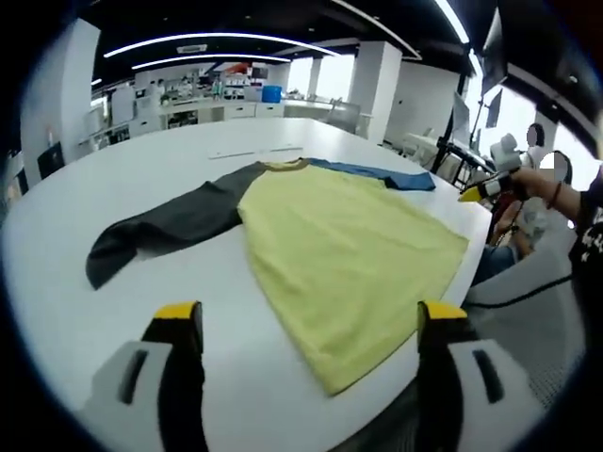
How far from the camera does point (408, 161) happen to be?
0.72 m

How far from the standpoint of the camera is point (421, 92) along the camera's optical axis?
3.25 meters

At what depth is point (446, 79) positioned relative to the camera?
266.1 centimetres

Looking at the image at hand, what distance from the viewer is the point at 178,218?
25.7cm

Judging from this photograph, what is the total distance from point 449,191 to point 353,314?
0.60 m

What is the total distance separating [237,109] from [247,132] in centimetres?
170.1

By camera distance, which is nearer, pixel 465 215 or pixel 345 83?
pixel 465 215

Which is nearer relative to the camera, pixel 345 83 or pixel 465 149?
pixel 465 149

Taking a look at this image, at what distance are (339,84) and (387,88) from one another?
59.07 inches

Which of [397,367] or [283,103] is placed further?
[283,103]

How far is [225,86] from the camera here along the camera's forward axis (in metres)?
4.18

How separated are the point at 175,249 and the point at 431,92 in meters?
5.01

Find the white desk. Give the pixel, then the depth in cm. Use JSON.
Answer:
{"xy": [141, 169], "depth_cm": 39.0}

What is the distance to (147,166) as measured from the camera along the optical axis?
0.41 m

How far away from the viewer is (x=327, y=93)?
4554 millimetres

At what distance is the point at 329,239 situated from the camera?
27.1 centimetres

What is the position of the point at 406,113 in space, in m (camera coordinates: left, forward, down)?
(-2.296, 3.750, -2.594)

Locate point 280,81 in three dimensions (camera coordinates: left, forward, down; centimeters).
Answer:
(88.6, 505.6, -447.2)
